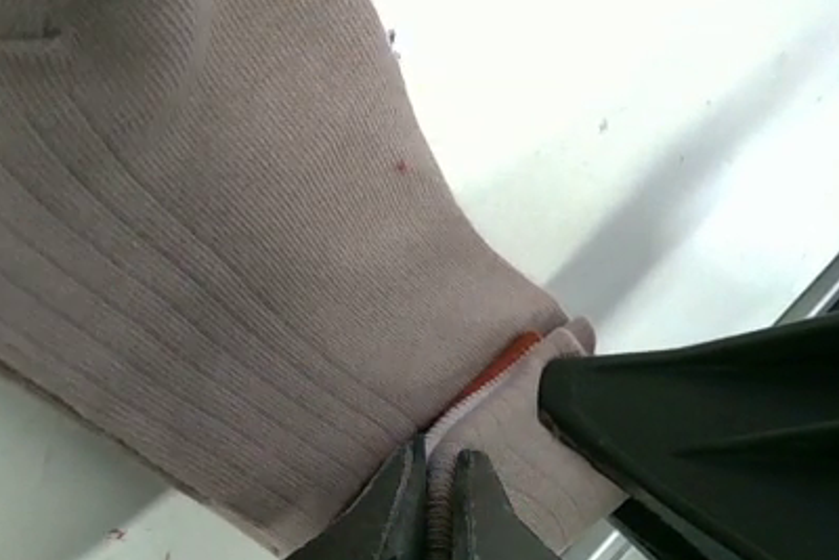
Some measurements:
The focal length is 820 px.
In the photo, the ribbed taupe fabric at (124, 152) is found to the left of the gripper.
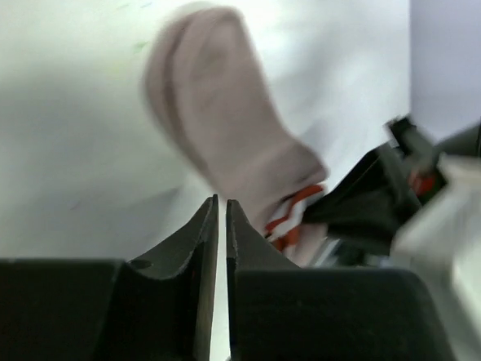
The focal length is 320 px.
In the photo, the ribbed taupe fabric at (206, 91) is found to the left of the gripper.
